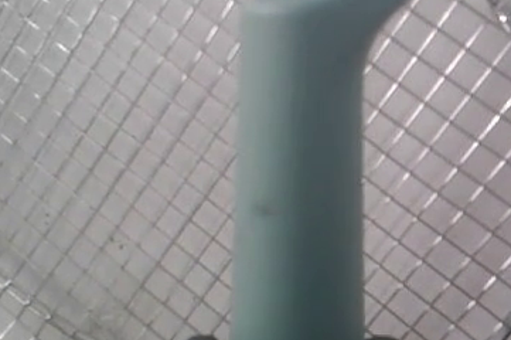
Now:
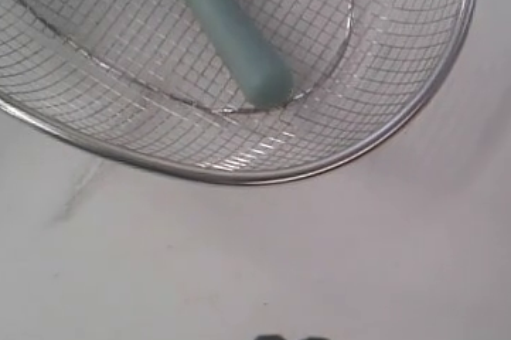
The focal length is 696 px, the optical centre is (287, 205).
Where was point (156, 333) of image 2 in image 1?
out of view
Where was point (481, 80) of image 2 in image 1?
out of view
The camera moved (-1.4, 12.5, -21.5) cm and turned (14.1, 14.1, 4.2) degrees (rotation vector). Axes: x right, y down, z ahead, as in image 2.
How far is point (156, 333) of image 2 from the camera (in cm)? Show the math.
In image 1: out of view, so can't triangulate
Depth ≈ 33.7 cm
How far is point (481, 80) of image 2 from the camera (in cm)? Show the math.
In image 1: out of view, so can't triangulate
Depth ≈ 34.9 cm
